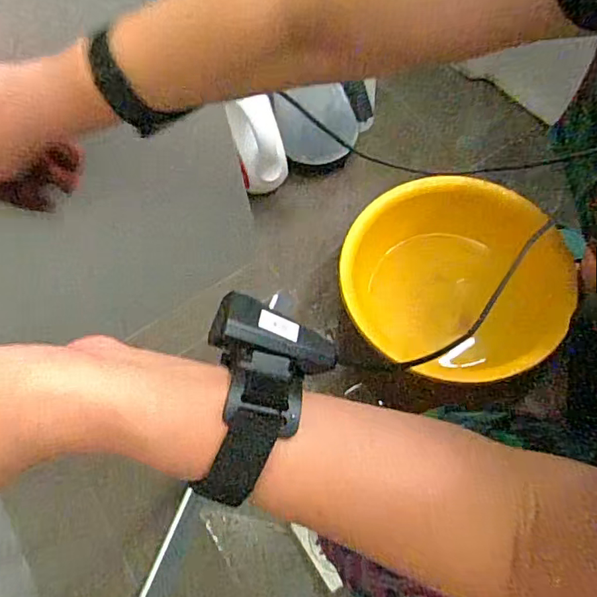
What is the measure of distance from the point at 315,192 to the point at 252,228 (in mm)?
126

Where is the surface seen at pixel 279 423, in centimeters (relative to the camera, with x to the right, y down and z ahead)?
(-0.9, 5.8, 23.8)

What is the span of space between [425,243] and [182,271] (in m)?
0.396

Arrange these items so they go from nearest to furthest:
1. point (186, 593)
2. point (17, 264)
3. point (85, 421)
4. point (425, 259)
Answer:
1. point (85, 421)
2. point (186, 593)
3. point (17, 264)
4. point (425, 259)

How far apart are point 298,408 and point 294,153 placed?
2.259ft

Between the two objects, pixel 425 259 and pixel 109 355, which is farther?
pixel 425 259

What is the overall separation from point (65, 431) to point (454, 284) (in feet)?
2.243

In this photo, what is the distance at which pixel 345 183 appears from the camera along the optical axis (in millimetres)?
892

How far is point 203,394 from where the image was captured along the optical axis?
9.31 inches

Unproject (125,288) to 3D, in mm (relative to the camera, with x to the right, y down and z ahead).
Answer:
(-271, -15, 808)

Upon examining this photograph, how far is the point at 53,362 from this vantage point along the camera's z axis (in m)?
0.225

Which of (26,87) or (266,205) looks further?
(266,205)

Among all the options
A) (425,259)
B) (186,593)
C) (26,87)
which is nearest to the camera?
(26,87)

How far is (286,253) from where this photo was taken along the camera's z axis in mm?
885

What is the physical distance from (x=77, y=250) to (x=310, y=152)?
40.6cm

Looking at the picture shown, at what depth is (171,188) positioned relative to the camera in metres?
0.843

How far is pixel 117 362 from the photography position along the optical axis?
23.6 centimetres

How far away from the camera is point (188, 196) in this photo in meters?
0.854

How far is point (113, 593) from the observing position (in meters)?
0.647

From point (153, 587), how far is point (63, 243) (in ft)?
1.608

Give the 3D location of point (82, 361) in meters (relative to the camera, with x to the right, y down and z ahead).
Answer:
(-0.096, 0.028, 0.230)

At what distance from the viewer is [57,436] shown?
0.220 metres

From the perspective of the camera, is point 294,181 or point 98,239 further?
point 294,181
